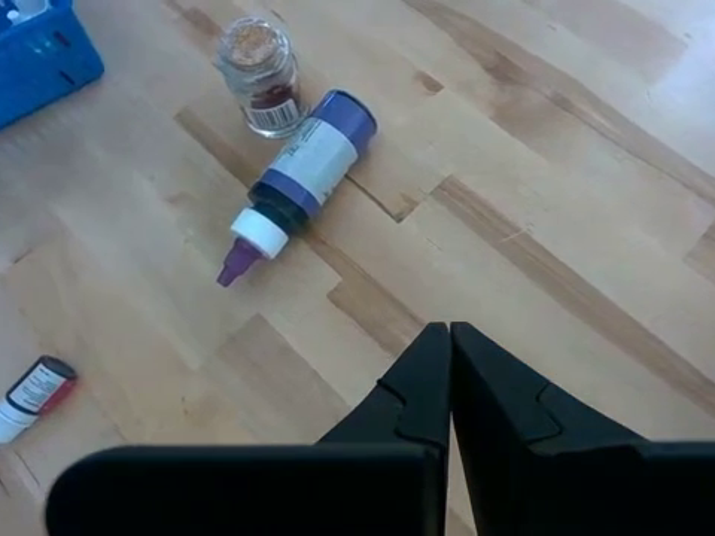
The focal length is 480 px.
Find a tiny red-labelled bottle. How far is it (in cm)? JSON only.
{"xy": [26, 401], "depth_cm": 22.8}
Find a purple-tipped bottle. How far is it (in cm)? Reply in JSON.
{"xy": [300, 174], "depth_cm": 24.8}
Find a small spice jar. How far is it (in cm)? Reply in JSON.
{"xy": [261, 73], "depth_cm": 24.8}
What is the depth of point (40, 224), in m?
0.280
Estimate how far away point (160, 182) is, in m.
0.286
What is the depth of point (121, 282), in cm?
26.6
